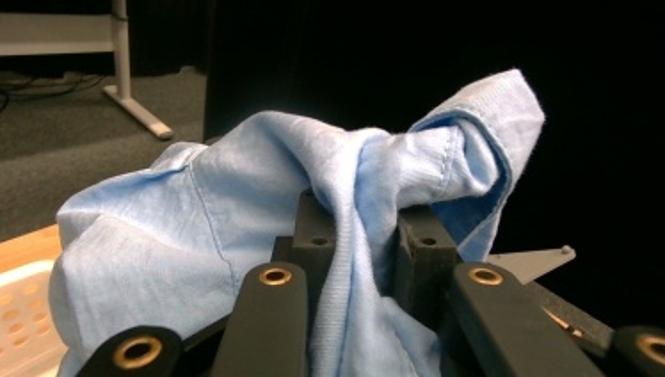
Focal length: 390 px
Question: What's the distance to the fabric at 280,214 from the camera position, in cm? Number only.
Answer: 11.7

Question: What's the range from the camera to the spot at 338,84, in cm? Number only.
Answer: 105.8

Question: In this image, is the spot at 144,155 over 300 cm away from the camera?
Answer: No.

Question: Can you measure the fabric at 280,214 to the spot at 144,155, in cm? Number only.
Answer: 157.1

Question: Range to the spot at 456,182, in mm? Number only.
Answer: 90

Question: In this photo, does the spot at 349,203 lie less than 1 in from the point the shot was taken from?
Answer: No.

